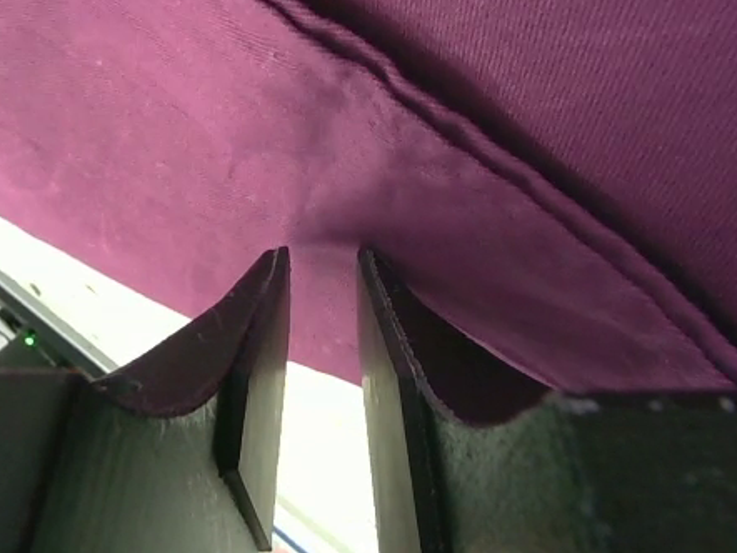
left/right shift for the purple cloth at (502, 30) - Right by 2.5 centimeters.
the purple cloth at (502, 30) depth from viewpoint - 8.8 centimeters.
